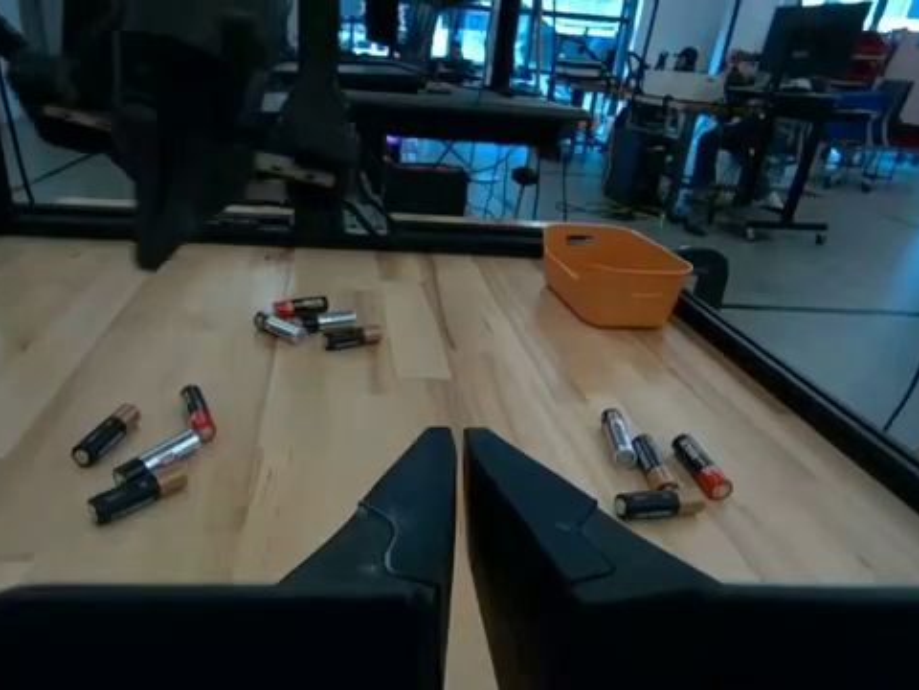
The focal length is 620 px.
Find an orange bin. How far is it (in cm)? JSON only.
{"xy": [613, 275], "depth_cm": 54.7}
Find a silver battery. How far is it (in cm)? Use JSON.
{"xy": [613, 428], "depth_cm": 40.0}
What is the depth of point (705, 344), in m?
0.563
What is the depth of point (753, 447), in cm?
41.3
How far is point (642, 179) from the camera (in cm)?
459.4
